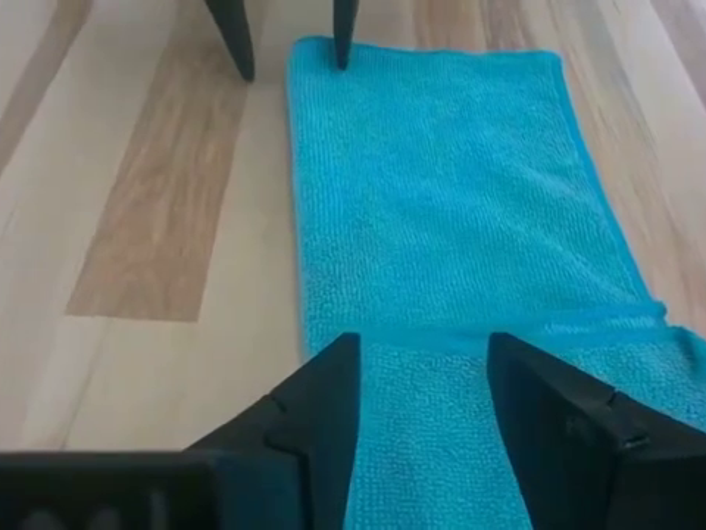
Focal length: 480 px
Along the gripper's pointing direction, would the light blue towel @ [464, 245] lie beyond a 20 cm advance?

No.

Tell me if the tool tip is pointed at the light blue towel with no more than 5 cm of miss.

Yes.

